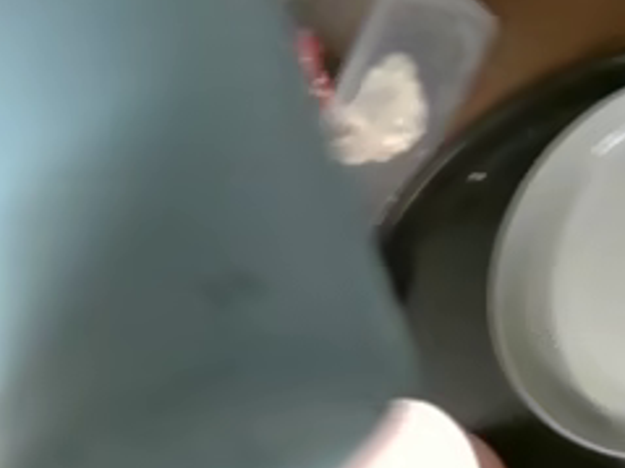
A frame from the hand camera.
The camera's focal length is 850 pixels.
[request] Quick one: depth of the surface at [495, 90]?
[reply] Maybe 0.544 m.
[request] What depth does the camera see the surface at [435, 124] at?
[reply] Roughly 0.572 m.
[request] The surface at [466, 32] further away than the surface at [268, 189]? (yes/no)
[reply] Yes
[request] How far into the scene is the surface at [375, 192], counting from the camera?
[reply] Its depth is about 0.595 m.
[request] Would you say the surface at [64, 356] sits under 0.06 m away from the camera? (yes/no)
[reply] No
